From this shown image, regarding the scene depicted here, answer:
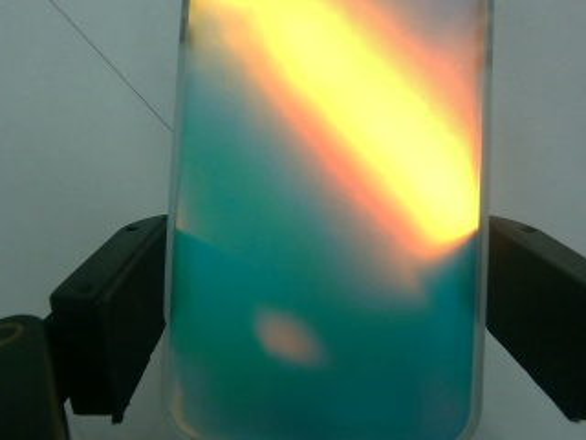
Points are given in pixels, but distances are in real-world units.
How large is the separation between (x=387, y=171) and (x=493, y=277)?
32mm

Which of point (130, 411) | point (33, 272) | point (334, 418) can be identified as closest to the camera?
point (334, 418)

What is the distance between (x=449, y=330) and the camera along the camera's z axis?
0.268 ft

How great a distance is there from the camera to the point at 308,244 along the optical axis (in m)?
0.08

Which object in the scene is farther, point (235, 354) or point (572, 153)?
point (572, 153)

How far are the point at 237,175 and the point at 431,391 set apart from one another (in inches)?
2.34

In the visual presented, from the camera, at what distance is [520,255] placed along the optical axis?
0.08 meters

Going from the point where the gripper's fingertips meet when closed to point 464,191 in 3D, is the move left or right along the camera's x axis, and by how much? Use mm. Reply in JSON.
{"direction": "right", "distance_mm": 29}

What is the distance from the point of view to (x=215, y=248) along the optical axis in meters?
0.08

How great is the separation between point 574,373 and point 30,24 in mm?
217

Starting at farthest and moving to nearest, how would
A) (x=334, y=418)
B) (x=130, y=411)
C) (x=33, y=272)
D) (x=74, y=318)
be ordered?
(x=33, y=272) > (x=130, y=411) > (x=334, y=418) > (x=74, y=318)

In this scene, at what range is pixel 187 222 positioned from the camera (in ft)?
0.27

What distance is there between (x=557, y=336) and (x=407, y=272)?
28mm

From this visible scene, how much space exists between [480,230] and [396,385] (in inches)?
1.43

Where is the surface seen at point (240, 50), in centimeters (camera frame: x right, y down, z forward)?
(-1.1, -3.6, 8.4)

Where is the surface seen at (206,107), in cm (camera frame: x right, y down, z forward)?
(-1.8, -2.4, 8.3)

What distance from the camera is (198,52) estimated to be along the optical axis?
0.08 meters

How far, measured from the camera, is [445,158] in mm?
83

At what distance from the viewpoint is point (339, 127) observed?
84 mm

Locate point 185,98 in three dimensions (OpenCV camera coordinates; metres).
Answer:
(-0.023, -0.026, 0.084)

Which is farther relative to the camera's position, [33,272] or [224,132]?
[33,272]

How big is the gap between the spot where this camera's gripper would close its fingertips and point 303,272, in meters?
0.03

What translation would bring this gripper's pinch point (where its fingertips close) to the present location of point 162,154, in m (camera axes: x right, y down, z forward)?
(-0.057, -0.031, 0.039)

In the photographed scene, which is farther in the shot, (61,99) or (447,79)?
(61,99)

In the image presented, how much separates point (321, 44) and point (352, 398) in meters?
0.07

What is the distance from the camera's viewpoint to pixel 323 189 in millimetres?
83

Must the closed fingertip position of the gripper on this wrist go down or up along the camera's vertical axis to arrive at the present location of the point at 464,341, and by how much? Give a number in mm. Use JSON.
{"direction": "down", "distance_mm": 18}
